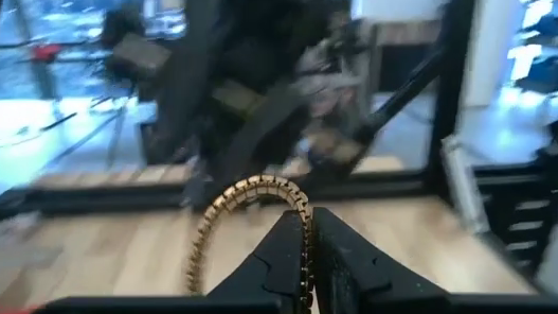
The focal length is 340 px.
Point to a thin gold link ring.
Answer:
(237,203)

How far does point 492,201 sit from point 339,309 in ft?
2.043

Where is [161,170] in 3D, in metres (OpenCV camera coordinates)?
(-0.244, 0.028, 0.708)

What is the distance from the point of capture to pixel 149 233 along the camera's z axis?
50.0 centimetres

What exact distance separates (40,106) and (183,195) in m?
4.312

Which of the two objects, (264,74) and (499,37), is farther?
(499,37)

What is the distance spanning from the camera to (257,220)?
1.735 ft

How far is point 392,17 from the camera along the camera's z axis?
11.598 feet

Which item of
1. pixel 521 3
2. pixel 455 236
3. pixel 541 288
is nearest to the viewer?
pixel 541 288

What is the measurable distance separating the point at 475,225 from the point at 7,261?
23.78 inches

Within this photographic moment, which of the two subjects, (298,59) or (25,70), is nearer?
(298,59)

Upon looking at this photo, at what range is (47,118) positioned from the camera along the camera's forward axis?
149.50 inches

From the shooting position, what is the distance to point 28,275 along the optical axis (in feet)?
1.294

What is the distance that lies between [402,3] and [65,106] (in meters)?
3.913

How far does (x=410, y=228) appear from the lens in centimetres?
49.4

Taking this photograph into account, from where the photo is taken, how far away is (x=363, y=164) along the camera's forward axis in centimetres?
69.0

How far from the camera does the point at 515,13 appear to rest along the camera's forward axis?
3.498 metres

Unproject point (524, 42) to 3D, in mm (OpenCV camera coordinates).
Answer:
(2624, -1216, 3667)
